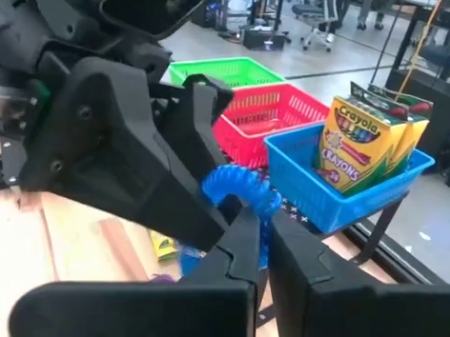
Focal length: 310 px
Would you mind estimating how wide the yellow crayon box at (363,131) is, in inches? 3.0 in.
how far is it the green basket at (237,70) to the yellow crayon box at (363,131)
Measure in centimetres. 29.3 cm.
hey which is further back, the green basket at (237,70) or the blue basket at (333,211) The green basket.
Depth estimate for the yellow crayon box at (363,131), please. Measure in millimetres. 306 mm.
